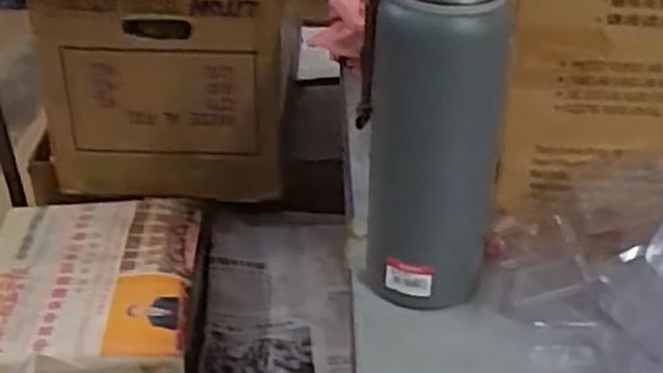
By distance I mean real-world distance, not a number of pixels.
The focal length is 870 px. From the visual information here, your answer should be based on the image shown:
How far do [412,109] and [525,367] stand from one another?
7.22 inches

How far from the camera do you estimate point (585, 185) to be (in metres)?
0.649

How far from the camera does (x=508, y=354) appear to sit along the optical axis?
1.875 feet

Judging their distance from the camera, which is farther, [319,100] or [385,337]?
[319,100]

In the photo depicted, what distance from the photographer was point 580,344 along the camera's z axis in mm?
579

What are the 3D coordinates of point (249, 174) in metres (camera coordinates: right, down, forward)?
(-0.119, -0.017, 1.265)

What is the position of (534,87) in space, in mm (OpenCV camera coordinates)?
(146, -71, 621)

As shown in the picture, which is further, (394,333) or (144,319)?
(144,319)

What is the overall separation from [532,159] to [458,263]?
119mm

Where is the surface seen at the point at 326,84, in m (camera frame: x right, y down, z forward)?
(-0.010, -0.204, 1.734)

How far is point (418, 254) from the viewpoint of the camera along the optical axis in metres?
0.592

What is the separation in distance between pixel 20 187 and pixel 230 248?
336mm

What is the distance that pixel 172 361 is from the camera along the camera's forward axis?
1012mm

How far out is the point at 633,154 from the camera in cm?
63.5

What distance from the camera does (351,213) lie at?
73.8 cm

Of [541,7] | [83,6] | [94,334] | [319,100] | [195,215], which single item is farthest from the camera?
[319,100]

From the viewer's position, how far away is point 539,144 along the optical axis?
643 mm

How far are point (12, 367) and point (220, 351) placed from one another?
0.845 feet

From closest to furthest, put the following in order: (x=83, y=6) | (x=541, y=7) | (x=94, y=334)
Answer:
(x=541, y=7) → (x=94, y=334) → (x=83, y=6)

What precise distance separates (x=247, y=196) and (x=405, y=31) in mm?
780

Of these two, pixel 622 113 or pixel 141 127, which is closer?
pixel 622 113

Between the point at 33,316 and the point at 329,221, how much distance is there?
50.7cm

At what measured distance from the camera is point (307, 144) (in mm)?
1446
